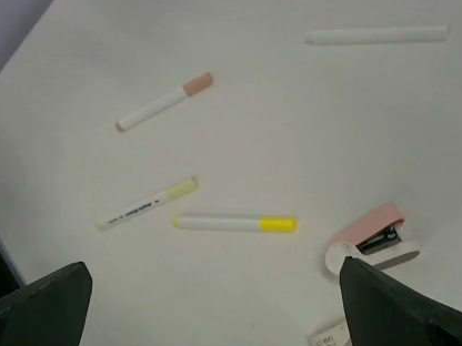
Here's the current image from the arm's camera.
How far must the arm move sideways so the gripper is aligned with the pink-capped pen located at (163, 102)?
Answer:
left by 0.065 m
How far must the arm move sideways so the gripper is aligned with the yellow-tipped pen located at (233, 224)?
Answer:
right by 0.010 m
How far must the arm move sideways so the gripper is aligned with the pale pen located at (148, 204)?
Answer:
left by 0.077 m
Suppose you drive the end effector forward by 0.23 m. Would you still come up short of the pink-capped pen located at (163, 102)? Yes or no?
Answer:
yes
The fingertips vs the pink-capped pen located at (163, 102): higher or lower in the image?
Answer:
lower
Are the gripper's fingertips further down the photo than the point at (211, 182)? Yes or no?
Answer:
yes
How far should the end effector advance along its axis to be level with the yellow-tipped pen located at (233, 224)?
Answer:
about 0.166 m
